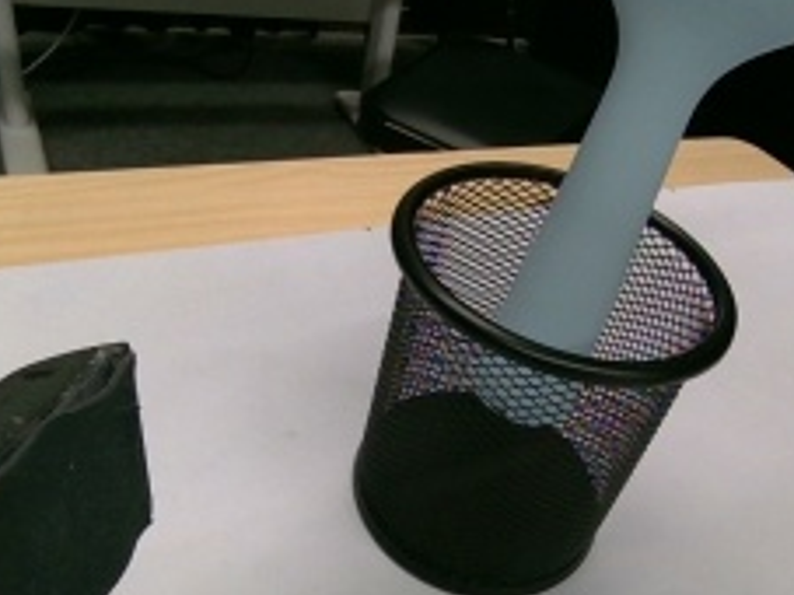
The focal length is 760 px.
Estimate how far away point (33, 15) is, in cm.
165.1
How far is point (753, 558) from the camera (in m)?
0.265
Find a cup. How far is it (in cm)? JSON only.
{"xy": [536, 425], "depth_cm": 18.1}
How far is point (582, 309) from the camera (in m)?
0.197
